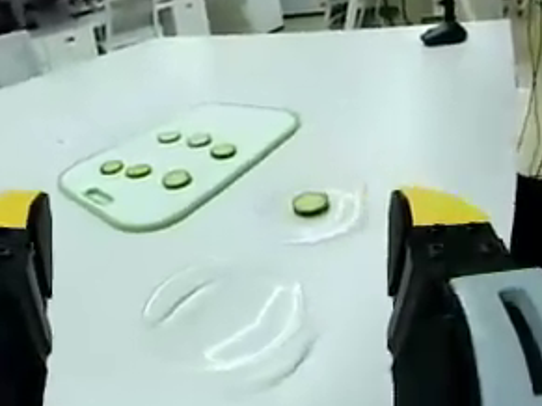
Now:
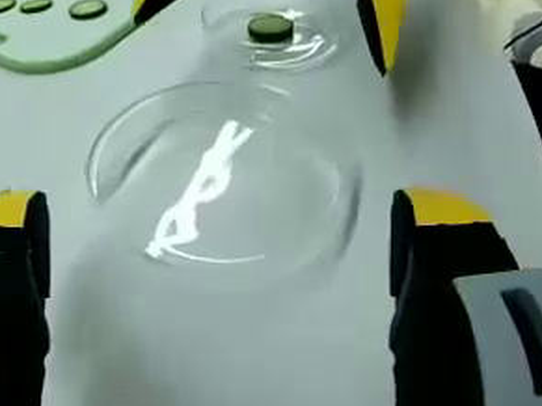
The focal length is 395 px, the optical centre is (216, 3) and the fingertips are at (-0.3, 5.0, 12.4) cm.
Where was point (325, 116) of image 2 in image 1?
[333, 287]
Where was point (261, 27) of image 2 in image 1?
[302, 205]
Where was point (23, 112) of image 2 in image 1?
[114, 264]
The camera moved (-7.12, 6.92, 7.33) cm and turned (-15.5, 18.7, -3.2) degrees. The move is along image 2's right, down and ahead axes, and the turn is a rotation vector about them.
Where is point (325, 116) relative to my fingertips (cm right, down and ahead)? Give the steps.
Match in image 1: (333, 287)
Lens distortion: too large to triangulate
Depth by eye ~ 18.9 cm
Right of the camera ~ 5.5 cm
Down from the camera ~ 5.7 cm
Offset = (right, down, depth) - fingertips = (5.5, 5.7, 18.9) - (-0.3, 5.0, 12.4) = (5.8, 0.7, 6.5) cm
Would the fingertips close on that exact spot? no
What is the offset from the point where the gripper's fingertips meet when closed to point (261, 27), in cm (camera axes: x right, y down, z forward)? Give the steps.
Match in image 1: (302, 205)
Lens distortion: too large to triangulate
Depth by eye ~ 26.9 cm
Right of the camera = (x - centre x) * depth / focal length = (261 - 216) * 26.9 / 395 = 3.1 cm
Down from the camera = (y - centre y) * depth / focal length = (27 - 3) * 26.9 / 395 = 1.6 cm
Offset = (right, down, depth) - fingertips = (3.1, 1.6, 26.9) - (-0.3, 5.0, 12.4) = (3.4, -3.4, 14.5) cm
Would the fingertips close on that exact spot? no
